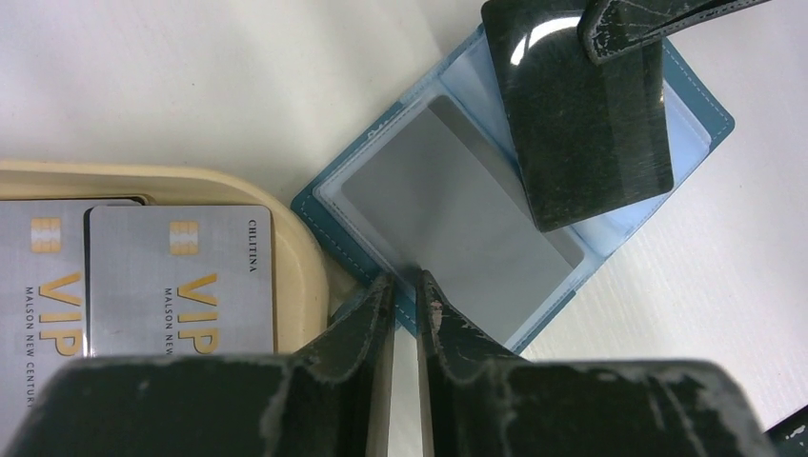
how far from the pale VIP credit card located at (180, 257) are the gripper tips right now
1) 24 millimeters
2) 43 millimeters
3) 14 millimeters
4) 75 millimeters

4

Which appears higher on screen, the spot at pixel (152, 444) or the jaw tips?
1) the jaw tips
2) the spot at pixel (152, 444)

1

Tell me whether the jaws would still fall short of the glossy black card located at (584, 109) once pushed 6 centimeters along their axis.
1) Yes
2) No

2

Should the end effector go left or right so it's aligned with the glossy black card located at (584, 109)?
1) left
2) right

2

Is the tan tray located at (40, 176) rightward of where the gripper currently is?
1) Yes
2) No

2

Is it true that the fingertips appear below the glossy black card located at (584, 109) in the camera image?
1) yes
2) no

1

